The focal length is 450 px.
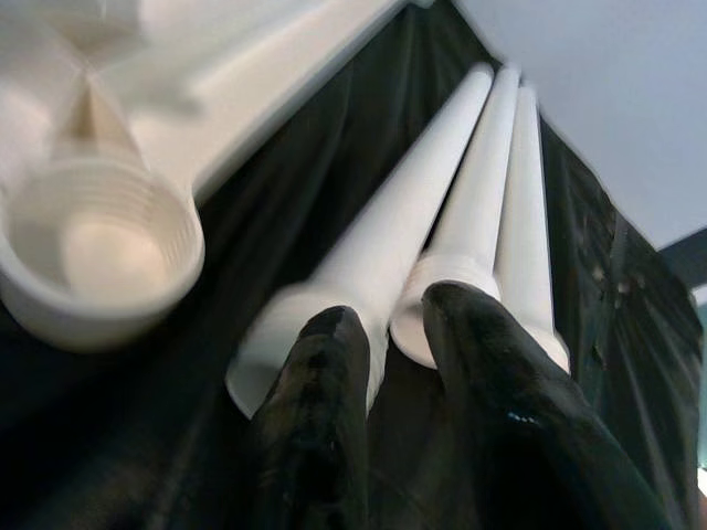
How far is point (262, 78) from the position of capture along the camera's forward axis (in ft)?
0.806

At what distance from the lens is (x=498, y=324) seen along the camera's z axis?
0.243 feet

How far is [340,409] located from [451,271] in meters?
0.130

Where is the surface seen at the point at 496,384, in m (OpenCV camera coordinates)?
(0.020, 0.018, 0.064)

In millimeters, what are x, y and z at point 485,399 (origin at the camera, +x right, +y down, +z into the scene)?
(19, 20, 64)

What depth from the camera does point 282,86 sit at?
257 millimetres

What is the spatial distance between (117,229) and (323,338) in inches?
4.09

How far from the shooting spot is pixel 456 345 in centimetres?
7.6

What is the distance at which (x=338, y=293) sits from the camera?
149mm

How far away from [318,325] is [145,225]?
96 mm

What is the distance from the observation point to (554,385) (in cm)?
6.1

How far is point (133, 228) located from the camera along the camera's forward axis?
150mm

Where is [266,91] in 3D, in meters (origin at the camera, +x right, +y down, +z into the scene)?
(-0.048, -0.093, 0.246)

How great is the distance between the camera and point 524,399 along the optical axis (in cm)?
6.0

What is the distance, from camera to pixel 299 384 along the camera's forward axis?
6.7 cm
